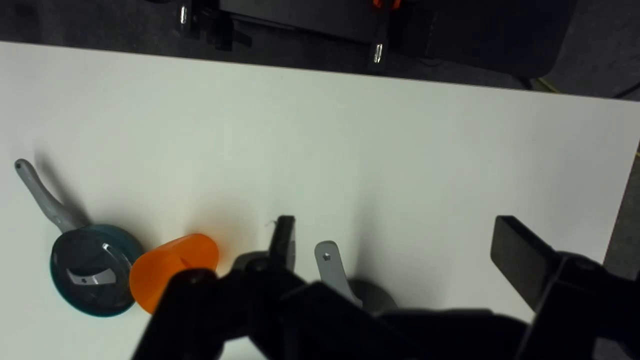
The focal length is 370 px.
**Question:** Give the 3D distance separating the pot at column 373, row 295 and the handle at column 331, row 265.
**Answer:** Around 108 millimetres, point to point.

**Question:** Checking: how far is the handle at column 331, row 265 from my camera right now?
**Answer:** The handle at column 331, row 265 sits about 348 millimetres away.

**Question:** I need to know: is the pot at column 373, row 295 over 250 millimetres from the camera? True or false?
**Answer:** True

**Question:** Can you tell how far pixel column 134, row 71 is from the camera?
**Answer:** 403 millimetres from the camera.

